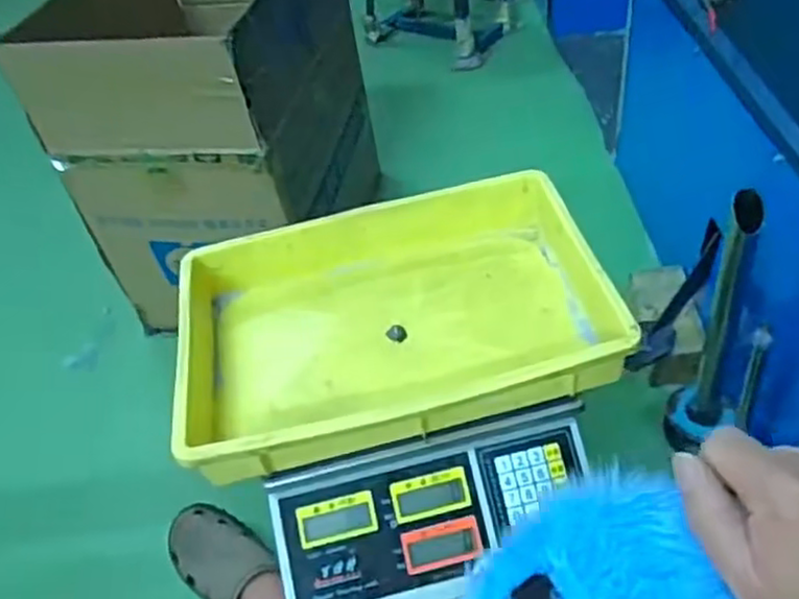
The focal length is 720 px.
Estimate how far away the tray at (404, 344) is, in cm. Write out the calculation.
Edge pixels: (170, 436), (635, 318)
True size ≈ 42.6 cm
Size in the image = √((635 - 170)² + (436 - 318)²) = 480 px
Distance from the camera = focal length × true size / size in the image = 720 × 42.6 / 480 = 63.9 cm
